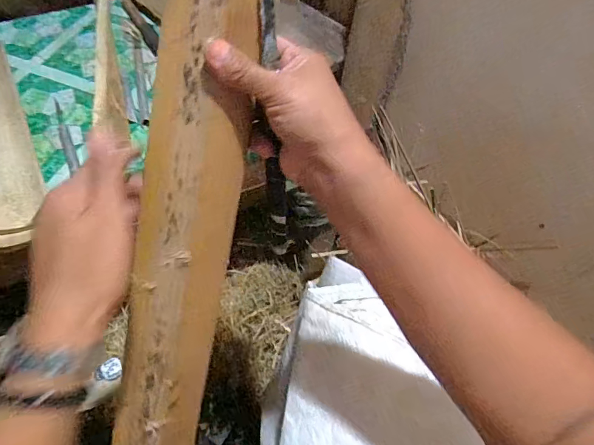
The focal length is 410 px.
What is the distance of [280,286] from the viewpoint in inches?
32.87

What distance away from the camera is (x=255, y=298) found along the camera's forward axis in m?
0.766

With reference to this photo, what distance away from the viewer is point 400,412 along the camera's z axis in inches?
16.94

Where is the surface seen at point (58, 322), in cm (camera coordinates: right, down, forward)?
(-13.1, 5.5, 22.1)

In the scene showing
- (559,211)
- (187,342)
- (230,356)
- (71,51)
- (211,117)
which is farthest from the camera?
(230,356)

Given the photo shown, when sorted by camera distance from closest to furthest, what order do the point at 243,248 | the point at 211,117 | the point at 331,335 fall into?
the point at 211,117 → the point at 331,335 → the point at 243,248

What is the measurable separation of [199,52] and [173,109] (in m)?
0.042

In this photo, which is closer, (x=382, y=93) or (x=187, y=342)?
(x=187, y=342)

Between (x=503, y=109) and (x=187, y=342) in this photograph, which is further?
(x=503, y=109)

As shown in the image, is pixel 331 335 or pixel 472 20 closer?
pixel 331 335

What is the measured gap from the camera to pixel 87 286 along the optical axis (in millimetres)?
229

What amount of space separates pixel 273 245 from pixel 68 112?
453 mm

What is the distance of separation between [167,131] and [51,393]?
0.171 metres

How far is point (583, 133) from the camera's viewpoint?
0.562 meters

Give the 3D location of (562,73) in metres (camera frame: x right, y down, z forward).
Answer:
(0.331, -0.188, 0.535)

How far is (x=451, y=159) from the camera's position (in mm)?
749

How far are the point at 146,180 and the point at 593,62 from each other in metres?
0.512

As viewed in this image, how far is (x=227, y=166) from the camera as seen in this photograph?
30.0 cm

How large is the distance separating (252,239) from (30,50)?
0.503 m

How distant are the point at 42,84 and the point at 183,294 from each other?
432 millimetres

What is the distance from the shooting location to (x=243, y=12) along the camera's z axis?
0.866 feet

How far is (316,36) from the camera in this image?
0.611 metres

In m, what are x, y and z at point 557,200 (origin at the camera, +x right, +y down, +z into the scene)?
(0.390, -0.035, 0.654)
